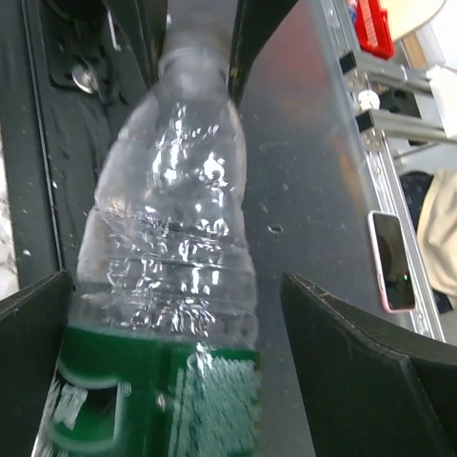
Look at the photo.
Input: If x were measured rightward from the left edge, which of the bottle at (156, 378) and the image centre would have the higher x, the object or the centre?
Output: the centre
Input: Would swinging the camera left bring the bottle at (156, 378) closer to the middle of the image?
Output: yes
